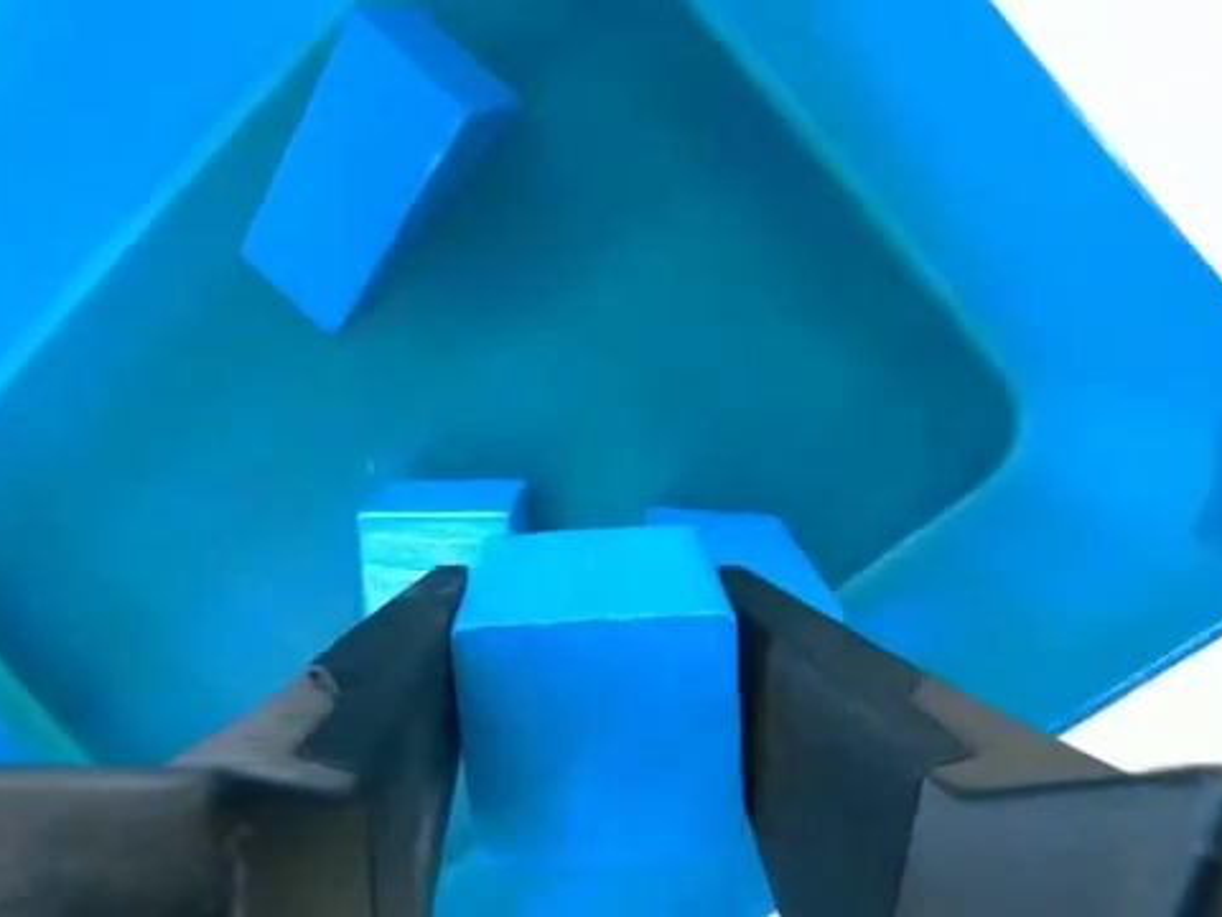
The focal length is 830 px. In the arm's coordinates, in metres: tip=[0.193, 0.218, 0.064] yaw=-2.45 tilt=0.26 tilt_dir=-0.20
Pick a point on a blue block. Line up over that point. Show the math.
Blue block: at (591, 689)
Going straight down, the gripper lands at: (598, 609)
Offset right in the image ≈ 0.001 m
Offset up in the image ≈ 0.000 m
Image right, in the arm's axes = (cos(yaw), sin(yaw)) = (cos(-2.45), sin(-2.45)) = (-0.770, -0.638)
Image up, in the arm's axes = (-sin(yaw), cos(yaw)) = (0.638, -0.770)
Move = offset right × image right + offset up × image up = 0.001 × (-0.770, -0.638) + 0.000 × (0.638, -0.770) = (-0.001, -0.001) m
New position = tip + move = (0.193, 0.218) + (-0.001, -0.001) = (0.192, 0.217) m
Length of the move = √((-0.001)² + (-0.001)²) = 0.001 m
Lined up to begin with (within 0.02 m)? 0.001 < 0.02, so yes
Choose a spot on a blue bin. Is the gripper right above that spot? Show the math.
Blue bin: at (925, 332)
Going straight down, the gripper lands at: (598, 609)
Offset right in the image ≈ 0.061 m
Offset up in the image ≈ 0.038 m
Image right, in the arm's axes = (cos(yaw), sin(yaw)) = (cos(-2.45), sin(-2.45)) = (-0.770, -0.638)
Image up, in the arm's axes = (-sin(yaw), cos(yaw)) = (0.638, -0.770)
Move = offset right × image right + offset up × image up = 0.061 × (-0.770, -0.638) + 0.038 × (0.638, -0.770) = (-0.023, -0.068) m
New position = tip + move = (0.193, 0.218) + (-0.023, -0.068) = (0.170, 0.150) m
Length of the move = √((-0.023)² + (-0.068)²) = 0.072 m
Lined up (within 0.02 m)? 0.072 ≥ 0.02, so no
